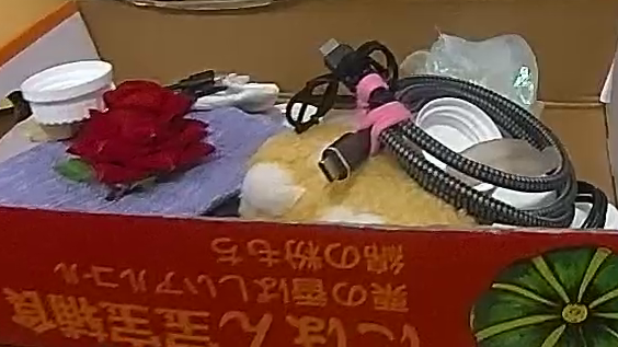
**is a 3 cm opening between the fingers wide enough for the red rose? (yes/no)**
No.

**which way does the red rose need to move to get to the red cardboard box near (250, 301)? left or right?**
right

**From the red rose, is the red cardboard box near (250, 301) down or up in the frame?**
down

